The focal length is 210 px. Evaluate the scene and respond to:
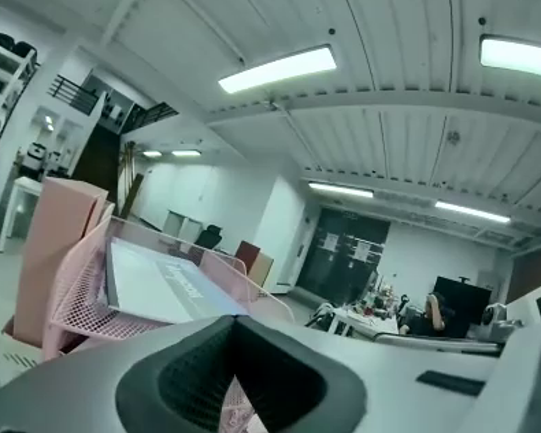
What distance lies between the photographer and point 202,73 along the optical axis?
225.9 cm

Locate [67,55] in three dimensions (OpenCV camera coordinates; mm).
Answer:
(-2327, -1982, 1340)

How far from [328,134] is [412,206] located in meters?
2.544

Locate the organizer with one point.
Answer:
[76, 296]

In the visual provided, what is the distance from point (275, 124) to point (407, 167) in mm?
2113

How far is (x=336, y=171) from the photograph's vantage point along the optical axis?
391.7 cm

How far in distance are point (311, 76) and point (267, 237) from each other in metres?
2.732

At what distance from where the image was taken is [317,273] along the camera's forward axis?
511.2cm

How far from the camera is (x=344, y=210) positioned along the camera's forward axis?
5249 mm

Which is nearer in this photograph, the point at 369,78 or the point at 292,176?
the point at 369,78

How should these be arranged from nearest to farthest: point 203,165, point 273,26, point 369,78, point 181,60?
point 273,26 → point 369,78 → point 181,60 → point 203,165

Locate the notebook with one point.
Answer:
(163, 282)

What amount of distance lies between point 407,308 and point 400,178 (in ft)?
7.697

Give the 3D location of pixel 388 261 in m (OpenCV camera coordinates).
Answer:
(2.722, 1.011, 4.533)

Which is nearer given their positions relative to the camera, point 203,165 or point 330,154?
point 330,154

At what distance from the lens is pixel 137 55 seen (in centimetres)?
202.4

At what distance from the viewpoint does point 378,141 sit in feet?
8.574

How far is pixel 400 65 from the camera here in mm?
1439

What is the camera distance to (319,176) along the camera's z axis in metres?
4.065
